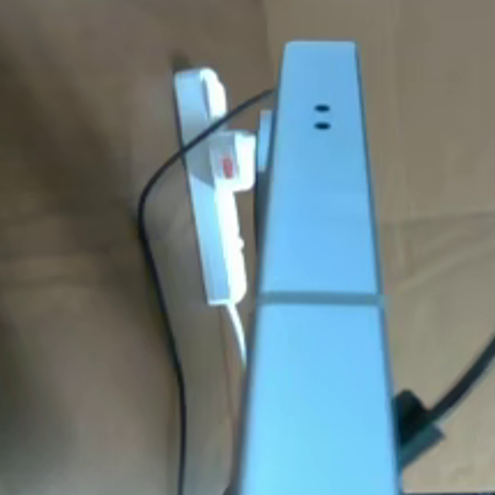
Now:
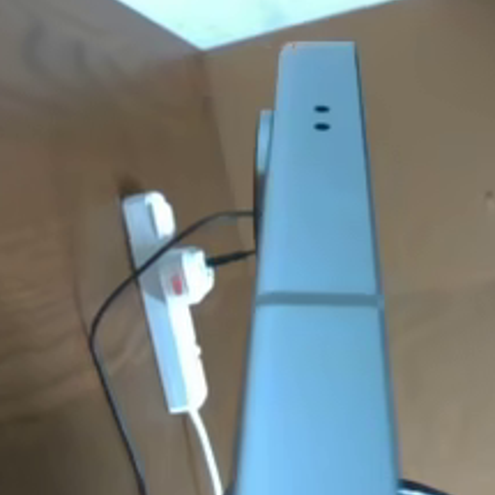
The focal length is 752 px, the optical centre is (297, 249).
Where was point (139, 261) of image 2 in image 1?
[187, 137]
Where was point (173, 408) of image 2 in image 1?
[212, 300]
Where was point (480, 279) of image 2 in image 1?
out of view
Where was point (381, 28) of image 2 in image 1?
out of view
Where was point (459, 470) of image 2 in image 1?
[485, 400]
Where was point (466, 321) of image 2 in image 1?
out of view
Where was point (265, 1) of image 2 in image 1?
out of view
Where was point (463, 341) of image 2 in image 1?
out of view
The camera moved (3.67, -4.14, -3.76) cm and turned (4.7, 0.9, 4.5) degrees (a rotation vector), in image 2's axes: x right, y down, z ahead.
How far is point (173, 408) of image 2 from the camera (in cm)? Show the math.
Match in image 1: (212, 300)
Lens distortion: small
Without the rotation = (212, 300) rotated by (-4.7, -0.9, -4.5) degrees = (206, 370)
Parallax in y = 370 − 408 = -38 px
Pixels from centre = 370 − 249 = 121 px
Depth = (focal length × move down − pixels from centre × move ahead) ÷ parallax = (752 × (-4.14) − 121 × (-3.76)) ÷ (-38) = (-3113.28 − (-454.96)) ÷ (-38) = -2658.32 ÷ (-38) = 70.0 cm
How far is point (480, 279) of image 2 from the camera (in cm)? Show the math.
Match in image 1: out of view, so can't triangulate
Estimated depth ≈ 106.4 cm
